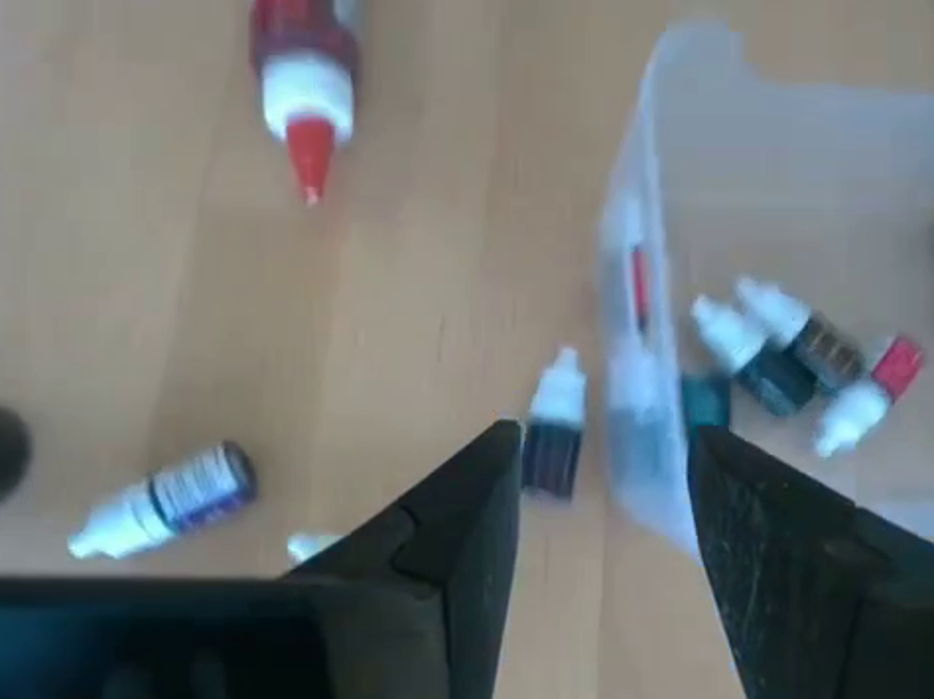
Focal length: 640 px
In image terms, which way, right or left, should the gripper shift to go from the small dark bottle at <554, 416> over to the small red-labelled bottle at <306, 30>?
left
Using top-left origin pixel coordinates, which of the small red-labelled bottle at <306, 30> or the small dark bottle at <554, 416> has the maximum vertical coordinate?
the small dark bottle
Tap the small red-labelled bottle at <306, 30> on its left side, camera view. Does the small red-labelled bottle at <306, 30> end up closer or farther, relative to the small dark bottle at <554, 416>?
closer
